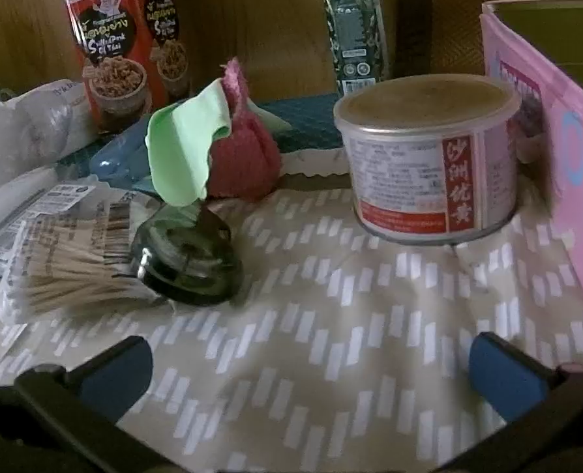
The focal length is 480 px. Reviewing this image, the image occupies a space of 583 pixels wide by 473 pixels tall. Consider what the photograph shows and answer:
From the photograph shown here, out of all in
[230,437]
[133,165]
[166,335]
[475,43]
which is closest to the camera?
[230,437]

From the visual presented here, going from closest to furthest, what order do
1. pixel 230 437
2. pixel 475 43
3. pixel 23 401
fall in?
pixel 23 401, pixel 230 437, pixel 475 43

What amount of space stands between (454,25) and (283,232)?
321 millimetres

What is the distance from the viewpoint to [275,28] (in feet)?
1.514

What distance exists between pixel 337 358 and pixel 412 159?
0.255 ft

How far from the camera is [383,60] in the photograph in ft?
1.340

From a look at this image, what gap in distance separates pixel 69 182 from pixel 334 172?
0.540ft

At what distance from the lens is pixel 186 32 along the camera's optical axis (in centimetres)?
47.8

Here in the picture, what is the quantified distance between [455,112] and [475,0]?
30.0 centimetres

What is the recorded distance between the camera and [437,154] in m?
0.171

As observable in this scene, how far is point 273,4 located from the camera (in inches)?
17.66

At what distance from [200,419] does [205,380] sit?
16 millimetres

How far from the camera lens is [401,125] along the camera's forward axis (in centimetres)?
17.4

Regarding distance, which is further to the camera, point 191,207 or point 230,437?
point 191,207

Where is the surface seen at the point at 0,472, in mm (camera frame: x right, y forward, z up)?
(-38, 49, -30)

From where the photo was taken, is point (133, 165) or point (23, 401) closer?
point (23, 401)

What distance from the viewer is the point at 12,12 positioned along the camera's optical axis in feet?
1.620

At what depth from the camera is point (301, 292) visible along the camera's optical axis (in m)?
0.181

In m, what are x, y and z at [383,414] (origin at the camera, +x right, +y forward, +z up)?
(0.026, 0.129, -0.050)

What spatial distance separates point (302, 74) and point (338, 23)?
0.322ft

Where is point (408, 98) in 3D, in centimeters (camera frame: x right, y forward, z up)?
(5.0, 20.0, 5.9)

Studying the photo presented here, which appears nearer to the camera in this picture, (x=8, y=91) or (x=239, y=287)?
(x=239, y=287)

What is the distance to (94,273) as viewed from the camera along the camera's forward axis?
18.2 centimetres
